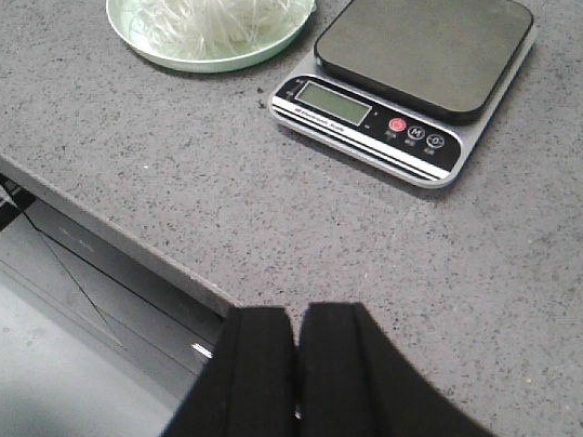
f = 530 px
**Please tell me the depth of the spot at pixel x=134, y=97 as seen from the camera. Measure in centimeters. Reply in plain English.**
The camera sees the spot at pixel x=134, y=97 at a depth of 42.8cm.

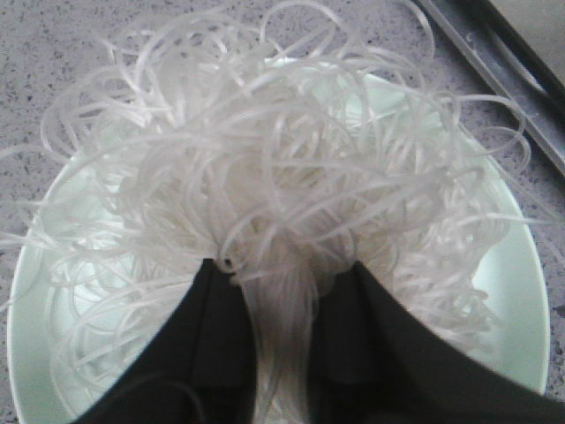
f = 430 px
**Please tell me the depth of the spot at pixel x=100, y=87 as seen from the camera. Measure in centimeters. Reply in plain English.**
The camera sees the spot at pixel x=100, y=87 at a depth of 19.8cm.

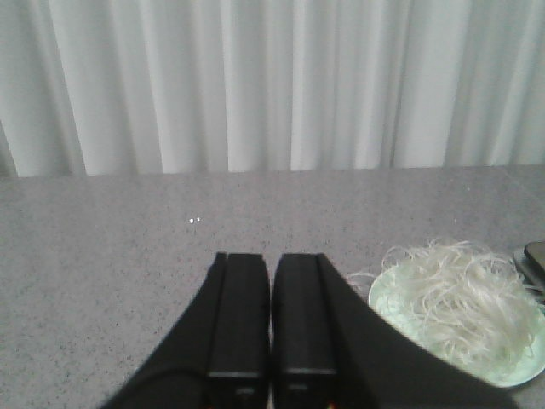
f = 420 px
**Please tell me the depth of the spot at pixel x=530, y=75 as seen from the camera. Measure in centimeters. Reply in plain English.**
The camera sees the spot at pixel x=530, y=75 at a depth of 76.7cm.

